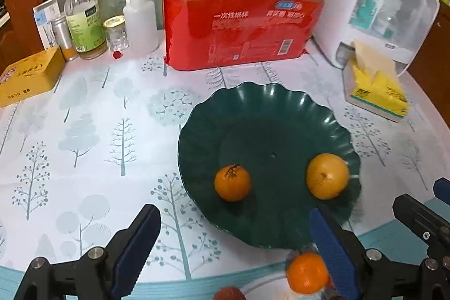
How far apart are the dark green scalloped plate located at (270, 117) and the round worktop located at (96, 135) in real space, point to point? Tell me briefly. Straight line: 25.9 cm.
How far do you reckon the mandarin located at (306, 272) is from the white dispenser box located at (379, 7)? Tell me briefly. Around 54.0 cm.
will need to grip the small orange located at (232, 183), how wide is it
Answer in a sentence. It measures about 3.9 cm.
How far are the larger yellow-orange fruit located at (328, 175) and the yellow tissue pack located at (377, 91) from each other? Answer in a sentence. They're about 23.0 cm apart.
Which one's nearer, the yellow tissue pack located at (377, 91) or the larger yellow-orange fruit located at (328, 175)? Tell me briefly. Should be the larger yellow-orange fruit.
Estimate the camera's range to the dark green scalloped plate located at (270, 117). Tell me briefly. Close to 32.2 cm.
